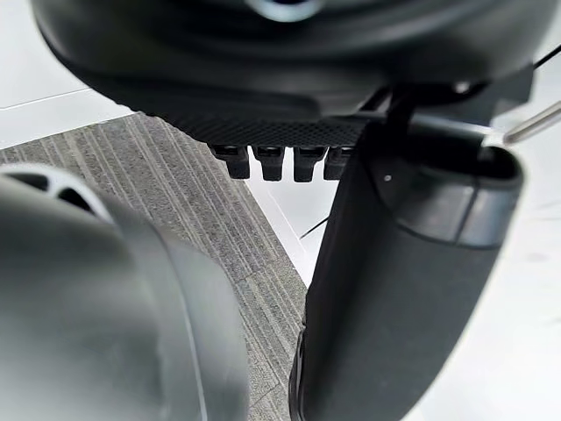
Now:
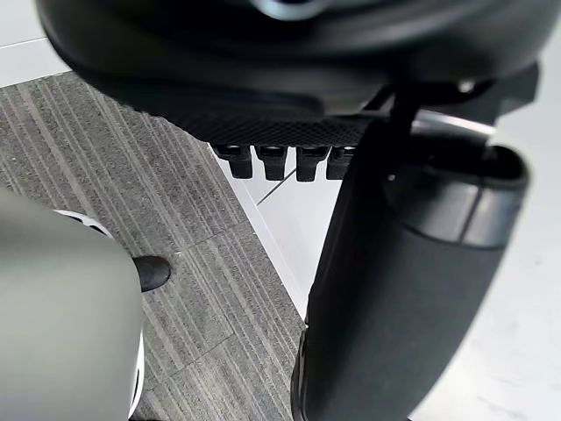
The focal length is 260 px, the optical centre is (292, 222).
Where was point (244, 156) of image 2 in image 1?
on the gripper
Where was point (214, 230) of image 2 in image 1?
[253, 267]
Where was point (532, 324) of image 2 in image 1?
out of view
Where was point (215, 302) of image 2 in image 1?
[257, 346]
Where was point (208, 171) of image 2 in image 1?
[245, 207]
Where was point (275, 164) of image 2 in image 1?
on the gripper
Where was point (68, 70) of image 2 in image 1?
[114, 118]
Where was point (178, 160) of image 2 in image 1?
[216, 198]
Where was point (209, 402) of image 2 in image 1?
out of view
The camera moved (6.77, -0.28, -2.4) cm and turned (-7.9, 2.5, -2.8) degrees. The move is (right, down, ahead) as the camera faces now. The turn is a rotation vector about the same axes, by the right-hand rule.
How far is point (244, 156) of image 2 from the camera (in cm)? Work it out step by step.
Match in image 1: it moves with the camera, so can't triangulate
Depth by eye ≈ 11.7 cm
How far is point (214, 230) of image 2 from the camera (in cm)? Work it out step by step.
Match in image 1: (253, 267)
Lens distortion: small
Without the rotation = (253, 267) rotated by (7.9, -2.5, 2.8) degrees = (241, 229)
Shift in x = 241 − 214 = 27 px
Pixels from centre = 241 − 292 = -51 px
Depth = (focal length × move right − pixels from centre × move ahead) ÷ shift = (260 × 6.77 − (-51) × (-2.4)) ÷ 27 = (1760.2 − 122.4) ÷ 27 = 1637.8 ÷ 27 = 60.7 cm
